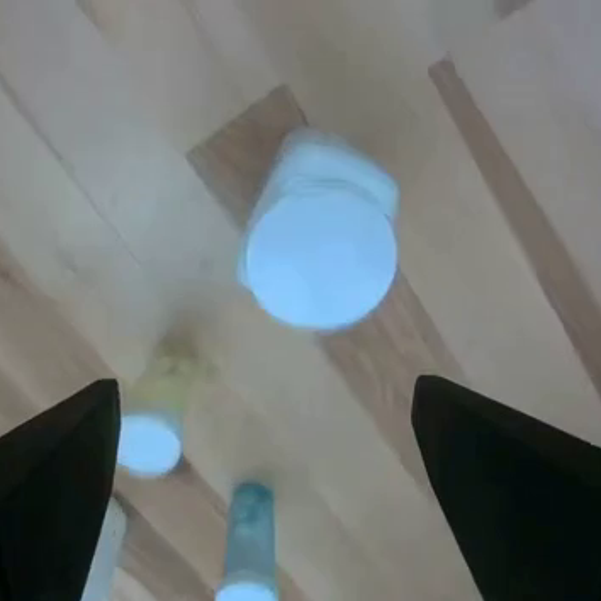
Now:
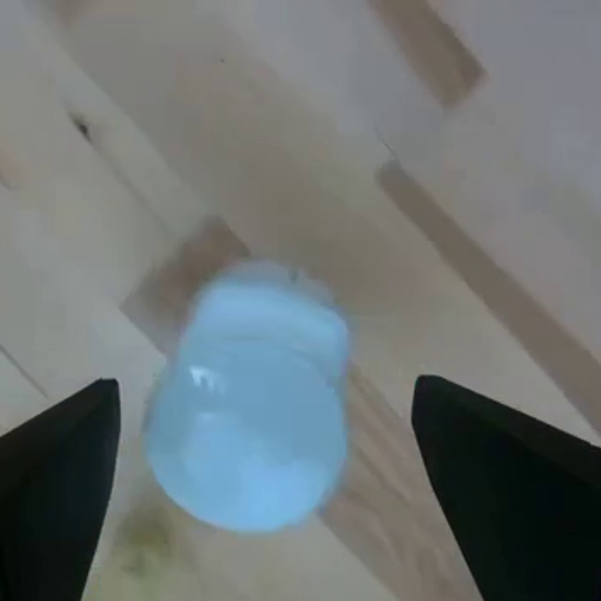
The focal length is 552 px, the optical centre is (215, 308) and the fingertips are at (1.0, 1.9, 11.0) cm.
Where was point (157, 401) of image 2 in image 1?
[252, 229]
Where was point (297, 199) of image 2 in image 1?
[357, 80]
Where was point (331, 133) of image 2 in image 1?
[398, 25]
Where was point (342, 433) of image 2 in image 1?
[392, 269]
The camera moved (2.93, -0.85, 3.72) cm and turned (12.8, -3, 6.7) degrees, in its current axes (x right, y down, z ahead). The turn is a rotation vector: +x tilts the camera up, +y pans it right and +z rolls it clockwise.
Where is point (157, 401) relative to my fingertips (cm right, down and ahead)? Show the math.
Match in image 1: (252, 229)
Lens distortion: small
Without the rotation = (252, 229) rotated by (-12.8, 3, -6.7) degrees = (279, 347)
Disparity in x = 279 − 157 = 122 px
Pixels from centre = 279 − 215 = 64 px
Depth = (focal length × move right − pixels from centre × move ahead) ÷ disparity = (552 × 2.93 − 64 × 3.72) ÷ 122 = (1617.36 − 238.08) ÷ 122 = 1379.28 ÷ 122 = 11.3 cm
Right of the camera = (x − centre x) × depth ÷ focal length = (157 − 215) × 11.3 ÷ 552 = -1.2 cm
Down from the camera = (y − centre y) × depth ÷ focal length = (401 − 308) × 11.3 ÷ 552 = 1.9 cm
From the fingertips = (right, down, depth) − fingertips = (-1.2, 1.9, 11.3) − (1.0, 1.9, 11.0) = (-2.2, 0.0, 0.3) cm
Would closing now pinch that exact spot? maybe
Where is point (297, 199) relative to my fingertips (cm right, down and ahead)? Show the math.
Match in image 1: (357, 80)
Lens distortion: small
Without the rotation = (357, 80) rotated by (-12.8, 3, -6.7) degrees = (358, 197)
Disparity in x = 358 − 297 = 61 px
Pixels from centre = 358 − 215 = 143 px
Depth = (focal length × move right − pixels from centre × move ahead) ÷ disparity = (552 × 2.93 − 143 × 3.72) ÷ 61 = (1617.36 − 531.96) ÷ 61 = 1085.4 ÷ 61 = 17.8 cm
Right of the camera = (x − centre x) × depth ÷ focal length = (297 − 215) × 17.8 ÷ 552 = 2.6 cm
Down from the camera = (y − centre y) × depth ÷ focal length = (199 − 308) × 17.8 ÷ 552 = -3.5 cm
From the fingertips = (right, down, depth) − fingertips = (2.6, -3.5, 17.8) − (1.0, 1.9, 11.0) = (1.6, -5.4, 6.8) cm
Would closing now pinch that exact spot? no
